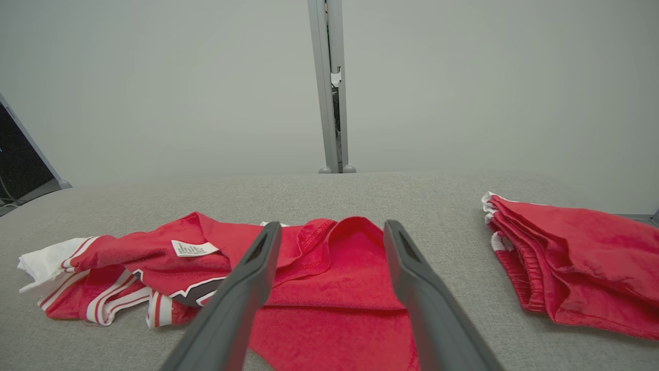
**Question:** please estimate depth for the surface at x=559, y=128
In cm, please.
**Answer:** Around 63.3 cm.

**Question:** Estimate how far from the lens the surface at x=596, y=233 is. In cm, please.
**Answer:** About 23.8 cm from the camera.

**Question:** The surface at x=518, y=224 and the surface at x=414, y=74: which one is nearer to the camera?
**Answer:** The surface at x=518, y=224, I think.

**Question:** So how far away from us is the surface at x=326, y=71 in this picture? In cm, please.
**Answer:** Depth: 62.9 cm.

